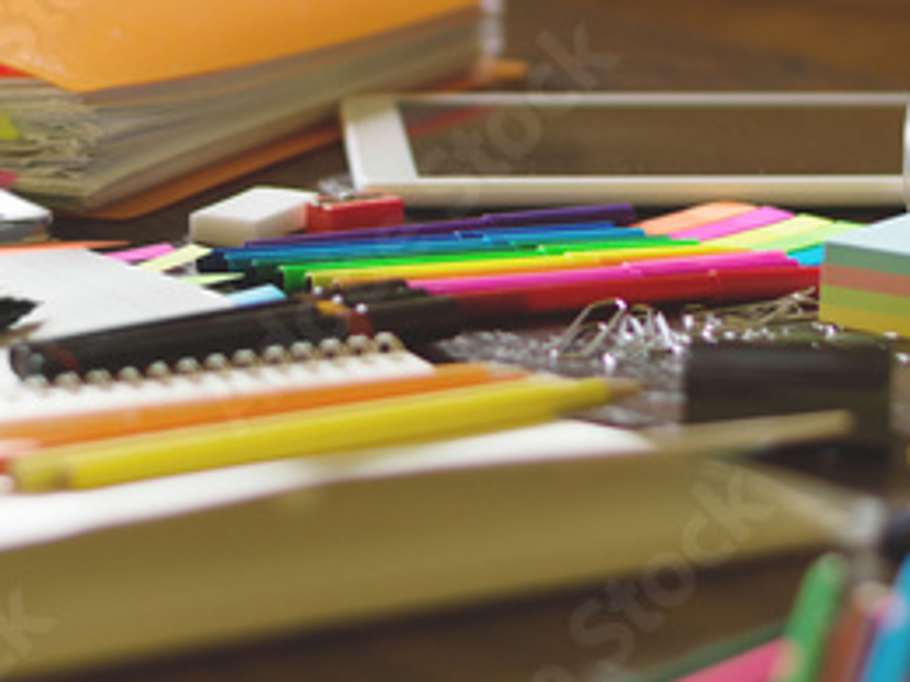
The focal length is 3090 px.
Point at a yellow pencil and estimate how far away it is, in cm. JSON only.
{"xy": [316, 431], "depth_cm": 70.9}
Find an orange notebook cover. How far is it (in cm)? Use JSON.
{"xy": [71, 22], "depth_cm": 106.0}
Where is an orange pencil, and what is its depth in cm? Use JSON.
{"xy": [204, 407], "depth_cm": 72.1}
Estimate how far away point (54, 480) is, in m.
0.688
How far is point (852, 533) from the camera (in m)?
0.706
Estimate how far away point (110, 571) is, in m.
0.669
